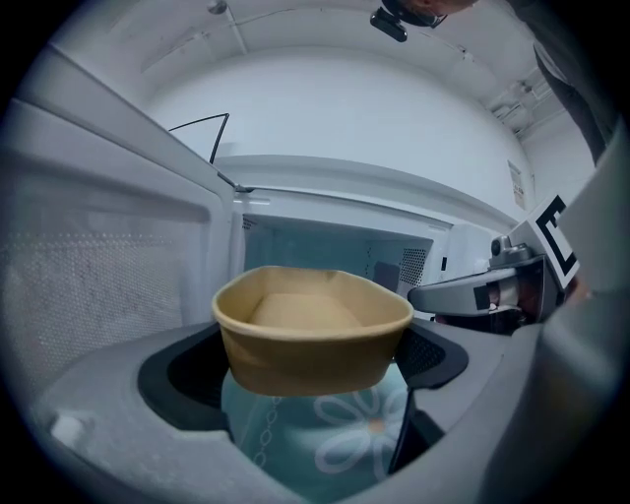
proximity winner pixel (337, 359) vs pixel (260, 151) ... pixel (337, 359)
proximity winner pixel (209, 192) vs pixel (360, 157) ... pixel (209, 192)
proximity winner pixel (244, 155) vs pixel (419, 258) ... pixel (419, 258)
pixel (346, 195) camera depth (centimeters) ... 97.5
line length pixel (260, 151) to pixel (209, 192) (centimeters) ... 100.1
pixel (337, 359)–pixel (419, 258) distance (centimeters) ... 25.3
